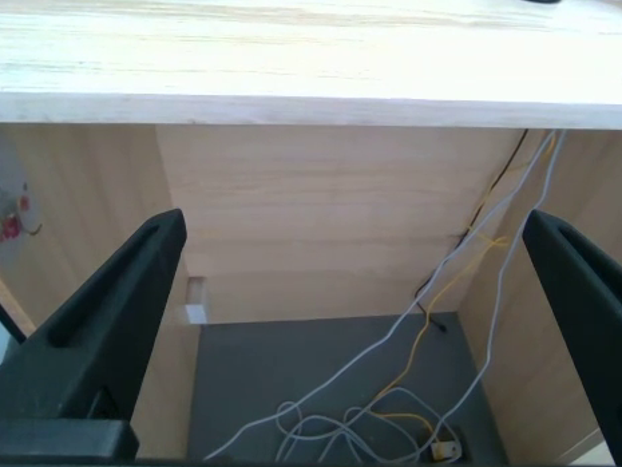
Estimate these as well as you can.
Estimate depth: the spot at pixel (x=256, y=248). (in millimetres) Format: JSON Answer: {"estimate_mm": 1028}
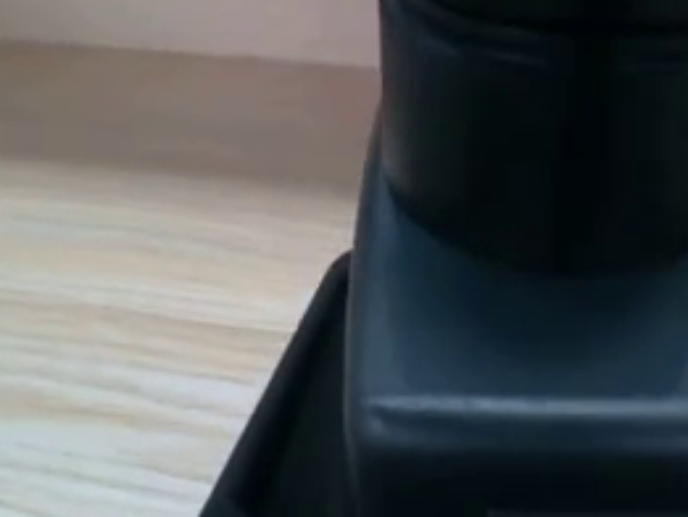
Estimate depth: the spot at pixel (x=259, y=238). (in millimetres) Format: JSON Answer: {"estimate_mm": 345}
